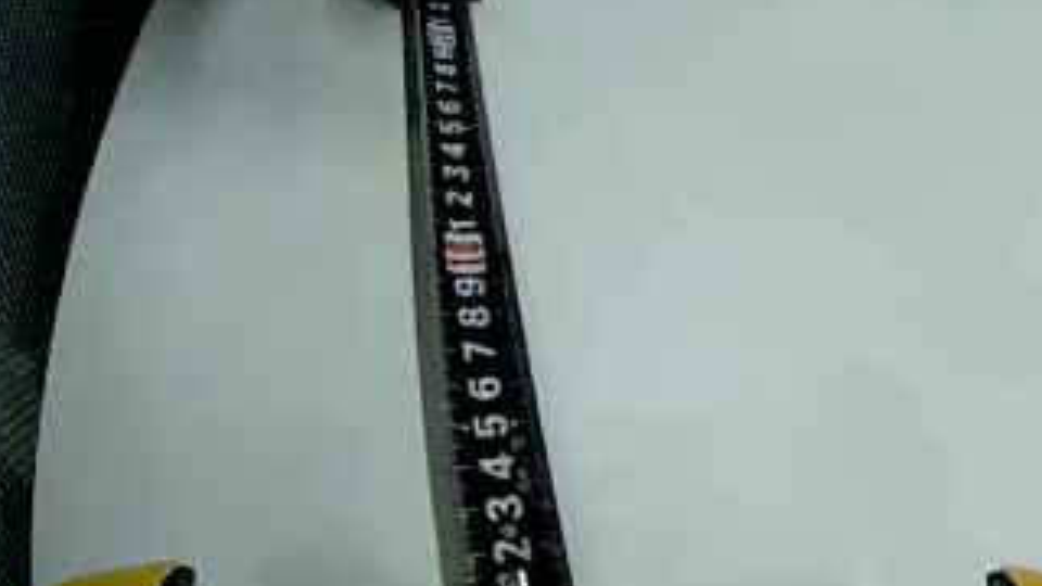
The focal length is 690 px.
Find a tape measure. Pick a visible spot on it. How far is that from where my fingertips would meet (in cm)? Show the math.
Where the fingertips would meet: at (610, 552), depth: about 12.5 cm
Tape measure: at (506, 548), depth: about 13.6 cm
Forward = object depth - fingertip depth = 13.6 - 12.5 = 1.1 cm
Right of the fingertips: about -2.2 cm
Down from the fingertips: about 0.5 cm
Distance = sqrt(forward^2 + right^2 + down^2) = sqrt(1.1^2 + (-2.2)^2 + 0.5^2) = 2.5 cm
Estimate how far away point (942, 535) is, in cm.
15.7
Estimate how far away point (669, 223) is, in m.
0.208
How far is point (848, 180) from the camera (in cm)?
22.7
